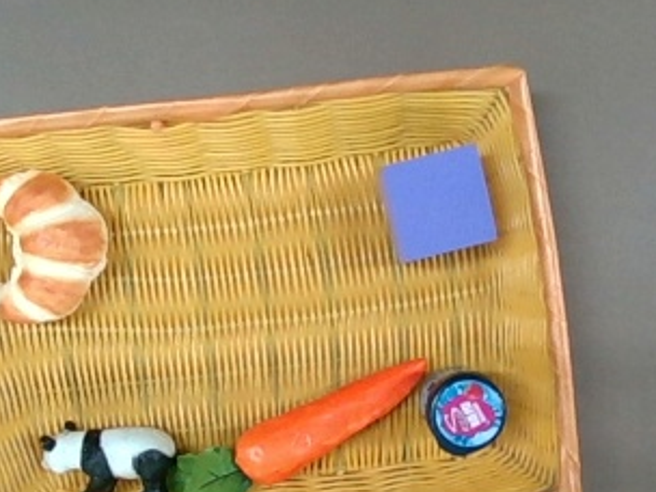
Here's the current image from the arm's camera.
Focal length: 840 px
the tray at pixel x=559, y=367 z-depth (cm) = 51.0
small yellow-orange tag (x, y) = no small yellow-orange tag visible
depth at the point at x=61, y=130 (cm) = 54.0
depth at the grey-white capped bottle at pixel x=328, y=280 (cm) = not in the image
